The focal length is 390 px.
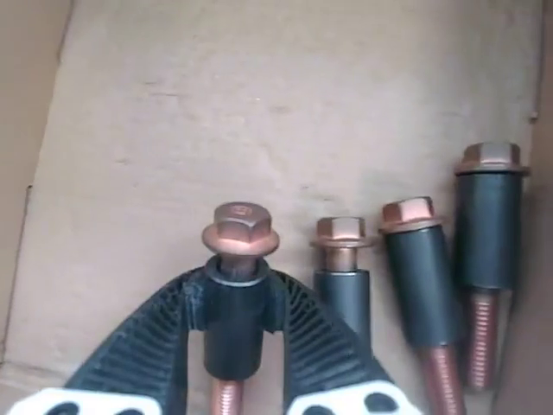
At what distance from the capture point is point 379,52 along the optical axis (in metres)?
0.152

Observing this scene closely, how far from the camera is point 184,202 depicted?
0.157 m

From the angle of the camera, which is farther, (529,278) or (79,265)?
(79,265)

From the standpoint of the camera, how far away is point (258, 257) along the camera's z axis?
10.6cm

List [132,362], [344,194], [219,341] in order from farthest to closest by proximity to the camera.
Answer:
[344,194], [219,341], [132,362]

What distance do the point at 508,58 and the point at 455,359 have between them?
111 mm

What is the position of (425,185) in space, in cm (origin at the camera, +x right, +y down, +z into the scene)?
(5.3, -0.8, 14.5)

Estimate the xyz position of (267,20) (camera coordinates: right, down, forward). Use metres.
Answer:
(-0.006, -0.076, 0.159)

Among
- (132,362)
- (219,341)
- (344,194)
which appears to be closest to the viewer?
(132,362)

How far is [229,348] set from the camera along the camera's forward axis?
114mm

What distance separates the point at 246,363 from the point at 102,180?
0.320ft

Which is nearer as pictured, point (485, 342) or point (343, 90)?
point (485, 342)

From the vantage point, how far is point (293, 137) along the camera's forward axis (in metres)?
0.153

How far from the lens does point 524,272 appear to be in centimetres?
13.1

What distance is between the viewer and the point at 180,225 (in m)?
0.156

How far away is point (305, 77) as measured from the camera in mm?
154

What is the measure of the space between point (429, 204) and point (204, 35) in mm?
113

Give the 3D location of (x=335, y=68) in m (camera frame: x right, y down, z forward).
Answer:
(0.021, -0.054, 0.153)

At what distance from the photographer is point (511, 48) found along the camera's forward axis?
0.147 meters

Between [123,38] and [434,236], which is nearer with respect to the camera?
[434,236]

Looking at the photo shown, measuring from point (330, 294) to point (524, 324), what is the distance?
64 millimetres

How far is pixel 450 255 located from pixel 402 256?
2.3cm

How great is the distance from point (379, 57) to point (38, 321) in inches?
6.77
